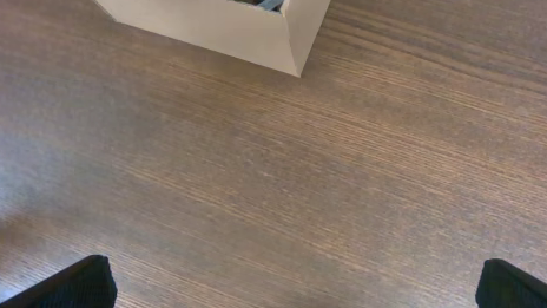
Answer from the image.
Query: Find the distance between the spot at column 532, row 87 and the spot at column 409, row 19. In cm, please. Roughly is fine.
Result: 12 centimetres.
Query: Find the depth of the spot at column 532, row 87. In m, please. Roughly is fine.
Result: 0.29 metres.
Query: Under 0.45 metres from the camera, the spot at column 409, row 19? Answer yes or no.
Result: Yes.
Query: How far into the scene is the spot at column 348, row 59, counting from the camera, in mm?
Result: 327 millimetres.
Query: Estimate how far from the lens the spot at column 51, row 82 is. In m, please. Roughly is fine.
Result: 0.37 metres.
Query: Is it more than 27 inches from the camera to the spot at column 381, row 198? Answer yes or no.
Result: No.
